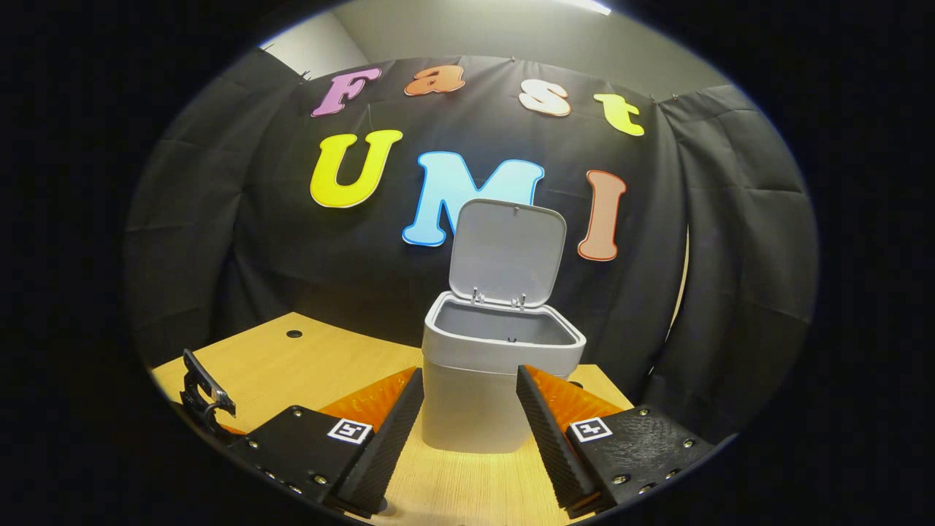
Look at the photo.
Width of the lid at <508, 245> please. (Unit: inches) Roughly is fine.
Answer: My estimate is 7 in.
